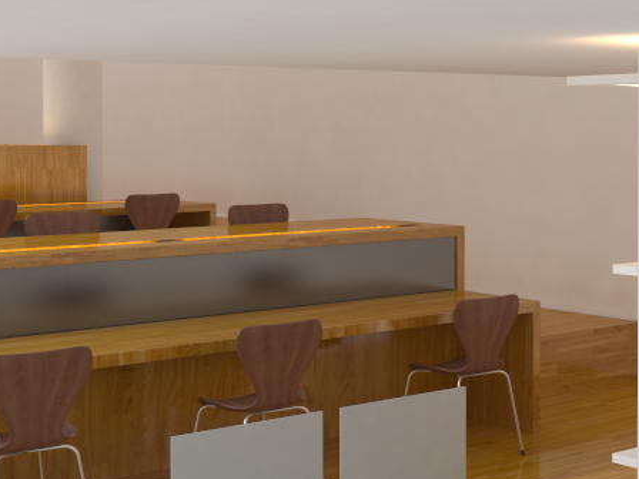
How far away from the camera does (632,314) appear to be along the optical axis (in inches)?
287

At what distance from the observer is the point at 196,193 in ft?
35.0

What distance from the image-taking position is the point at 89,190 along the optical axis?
29.5 ft

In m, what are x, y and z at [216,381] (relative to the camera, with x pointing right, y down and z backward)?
(-0.44, 0.60, -5.37)

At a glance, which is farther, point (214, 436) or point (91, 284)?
point (91, 284)

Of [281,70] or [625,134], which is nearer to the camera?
[625,134]

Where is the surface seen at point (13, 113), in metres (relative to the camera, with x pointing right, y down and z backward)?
(-2.96, -1.22, -12.04)

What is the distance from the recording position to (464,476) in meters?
3.62

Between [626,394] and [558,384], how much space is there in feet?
1.17

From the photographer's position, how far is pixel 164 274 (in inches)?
206

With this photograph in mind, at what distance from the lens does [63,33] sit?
2047 millimetres

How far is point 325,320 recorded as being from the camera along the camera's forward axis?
5.28 metres

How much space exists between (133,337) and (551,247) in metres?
3.60

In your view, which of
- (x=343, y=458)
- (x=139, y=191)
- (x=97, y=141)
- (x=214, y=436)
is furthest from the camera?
(x=139, y=191)

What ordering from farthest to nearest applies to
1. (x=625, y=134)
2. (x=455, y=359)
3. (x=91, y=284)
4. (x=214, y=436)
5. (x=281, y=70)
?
1. (x=281, y=70)
2. (x=625, y=134)
3. (x=455, y=359)
4. (x=91, y=284)
5. (x=214, y=436)

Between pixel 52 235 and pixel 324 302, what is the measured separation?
1270 millimetres

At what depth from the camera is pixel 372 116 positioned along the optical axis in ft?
29.2

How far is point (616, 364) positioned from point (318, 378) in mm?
2154

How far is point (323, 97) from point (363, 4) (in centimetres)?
771

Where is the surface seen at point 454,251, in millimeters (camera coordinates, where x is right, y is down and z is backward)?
(660, 56, -6293)

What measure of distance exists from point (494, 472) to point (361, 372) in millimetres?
883

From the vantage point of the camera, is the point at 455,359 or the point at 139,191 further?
the point at 139,191

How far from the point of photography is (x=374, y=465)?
3.40 m
